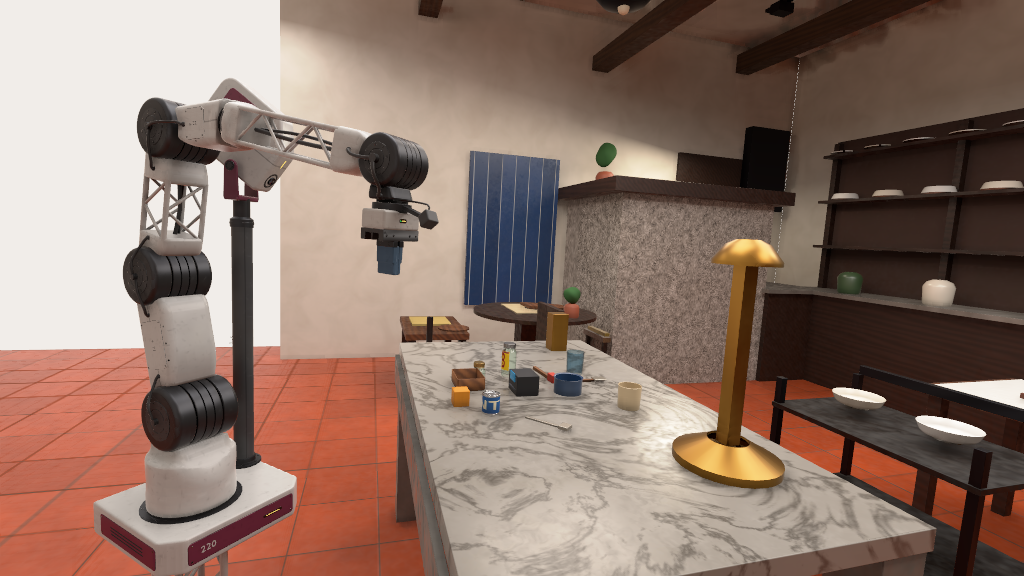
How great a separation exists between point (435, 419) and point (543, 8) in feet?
17.20

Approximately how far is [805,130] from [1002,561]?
5873mm

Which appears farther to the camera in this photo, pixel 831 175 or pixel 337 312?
pixel 831 175

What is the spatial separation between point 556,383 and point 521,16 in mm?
4846

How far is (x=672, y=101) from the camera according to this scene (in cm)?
582.7

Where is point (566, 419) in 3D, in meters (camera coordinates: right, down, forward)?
(0.164, 0.396, 1.422)

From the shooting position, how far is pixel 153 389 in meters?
1.09

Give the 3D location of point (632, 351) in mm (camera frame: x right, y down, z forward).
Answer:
(1170, 616, 4580)

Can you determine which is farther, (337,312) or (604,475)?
(337,312)

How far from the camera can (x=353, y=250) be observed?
195.80 inches

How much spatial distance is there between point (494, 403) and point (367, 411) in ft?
8.25

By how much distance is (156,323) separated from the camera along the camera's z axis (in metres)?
1.09

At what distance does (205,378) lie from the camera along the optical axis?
3.863ft

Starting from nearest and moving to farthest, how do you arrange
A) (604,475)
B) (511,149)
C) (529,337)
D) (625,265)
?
(604,475) → (529,337) → (625,265) → (511,149)

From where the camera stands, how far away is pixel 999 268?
3.97 meters

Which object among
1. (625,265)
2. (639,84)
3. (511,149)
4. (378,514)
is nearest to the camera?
(378,514)

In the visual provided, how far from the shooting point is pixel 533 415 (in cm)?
144.0

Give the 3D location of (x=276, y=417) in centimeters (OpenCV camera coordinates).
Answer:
(-170.7, 93.9, 341.9)

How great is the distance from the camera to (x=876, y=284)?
4935mm

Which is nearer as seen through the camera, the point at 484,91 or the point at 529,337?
the point at 529,337

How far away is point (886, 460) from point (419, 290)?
4.26 meters

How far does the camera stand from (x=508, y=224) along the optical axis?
17.574ft

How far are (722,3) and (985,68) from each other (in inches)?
96.51
